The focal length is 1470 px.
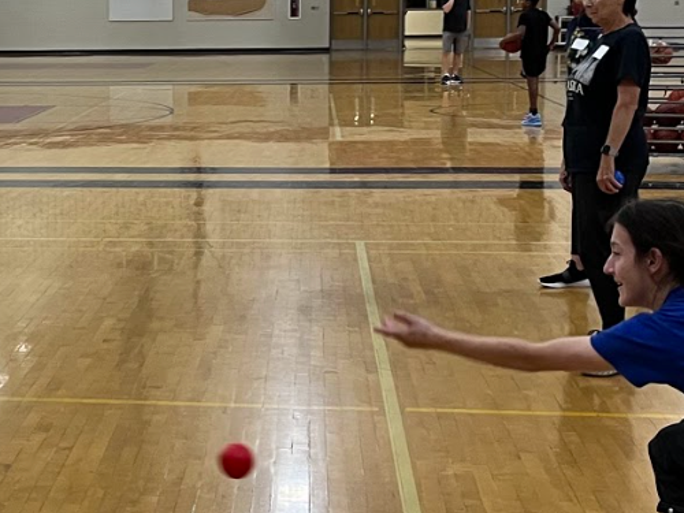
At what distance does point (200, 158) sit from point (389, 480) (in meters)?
10.1

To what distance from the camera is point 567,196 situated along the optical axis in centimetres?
1220

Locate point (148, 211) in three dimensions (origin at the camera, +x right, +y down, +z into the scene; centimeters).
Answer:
(-151, -35, 1141)

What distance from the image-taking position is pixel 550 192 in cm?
1245

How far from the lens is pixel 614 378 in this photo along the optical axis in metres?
6.66

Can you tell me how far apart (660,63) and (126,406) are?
490 cm

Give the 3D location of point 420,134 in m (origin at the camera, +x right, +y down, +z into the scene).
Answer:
(0.90, -1.40, 17.11)

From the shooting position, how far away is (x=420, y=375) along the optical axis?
668 cm

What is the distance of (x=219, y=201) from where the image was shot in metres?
11.9

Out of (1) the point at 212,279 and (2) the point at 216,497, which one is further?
(1) the point at 212,279

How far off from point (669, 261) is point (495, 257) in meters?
6.19

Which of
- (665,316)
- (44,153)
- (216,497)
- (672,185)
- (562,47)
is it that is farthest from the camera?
(562,47)

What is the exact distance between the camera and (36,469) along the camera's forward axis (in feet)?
17.2

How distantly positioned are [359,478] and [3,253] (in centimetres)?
499

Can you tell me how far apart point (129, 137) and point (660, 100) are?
5945 millimetres

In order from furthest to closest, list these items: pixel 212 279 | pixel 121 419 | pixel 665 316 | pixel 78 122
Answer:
pixel 78 122 > pixel 212 279 > pixel 121 419 > pixel 665 316

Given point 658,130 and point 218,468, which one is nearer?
point 218,468

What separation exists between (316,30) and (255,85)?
1253cm

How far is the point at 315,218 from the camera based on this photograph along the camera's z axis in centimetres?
1110

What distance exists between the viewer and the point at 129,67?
106 ft

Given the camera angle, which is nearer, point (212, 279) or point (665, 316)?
point (665, 316)

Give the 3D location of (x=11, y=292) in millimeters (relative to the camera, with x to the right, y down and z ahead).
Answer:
(-1906, 204, 8389)

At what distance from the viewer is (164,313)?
25.9 feet
